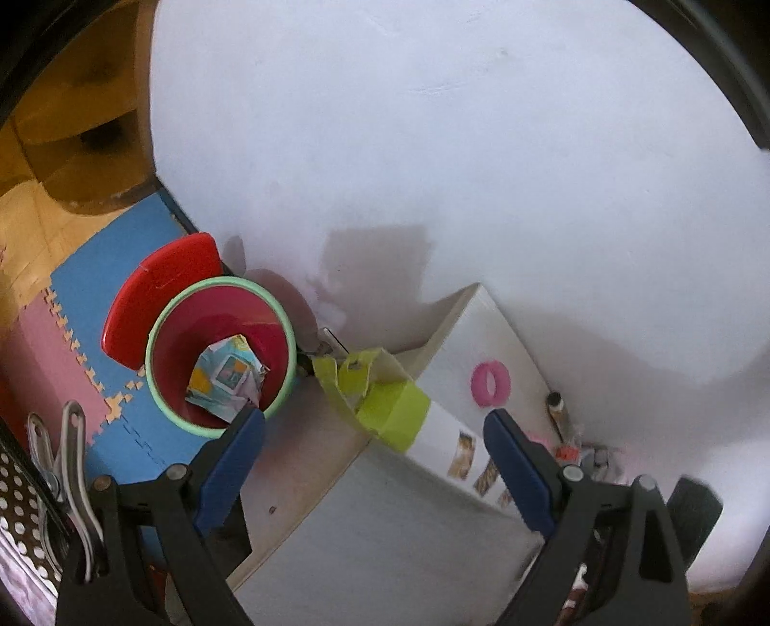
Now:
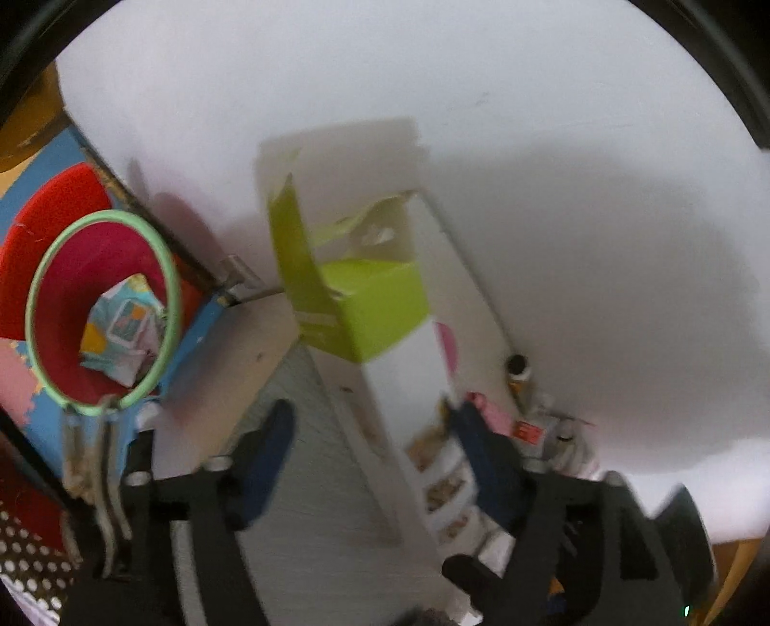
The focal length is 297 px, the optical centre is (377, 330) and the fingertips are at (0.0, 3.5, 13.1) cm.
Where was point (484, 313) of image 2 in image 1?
[527, 360]
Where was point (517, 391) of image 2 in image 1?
[557, 422]
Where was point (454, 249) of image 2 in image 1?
[502, 315]
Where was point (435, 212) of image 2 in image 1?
[490, 294]
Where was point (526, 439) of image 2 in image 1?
[565, 458]
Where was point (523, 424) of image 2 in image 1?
[563, 448]
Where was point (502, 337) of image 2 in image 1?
[541, 379]
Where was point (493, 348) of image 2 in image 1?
[534, 388]
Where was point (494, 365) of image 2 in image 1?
[537, 400]
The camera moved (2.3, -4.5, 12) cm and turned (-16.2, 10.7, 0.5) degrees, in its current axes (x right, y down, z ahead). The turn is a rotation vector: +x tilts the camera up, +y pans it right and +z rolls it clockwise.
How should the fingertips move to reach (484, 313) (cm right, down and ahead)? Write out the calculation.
Same point in image 1: (527, 360)
Lens distortion: too large to triangulate
Depth by eye: about 23.8 cm
Right of the camera: about 9.0 cm
Down from the camera: about -1.4 cm
Offset = (right, down, depth) - fingertips = (9.0, -1.4, 23.8) - (0.0, 3.5, 13.1) = (9.0, -4.9, 10.7) cm
Would closing now pinch that exact spot? no
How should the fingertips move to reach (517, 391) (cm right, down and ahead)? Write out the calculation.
Same point in image 1: (557, 422)
Lens distortion: too large to triangulate
Depth by eye: about 25.6 cm
Right of the camera: about 13.3 cm
Down from the camera: about 5.9 cm
Offset = (right, down, depth) - fingertips = (13.3, 5.9, 25.6) - (0.0, 3.5, 13.1) = (13.3, 2.4, 12.5) cm
Would closing now pinch that exact spot? no
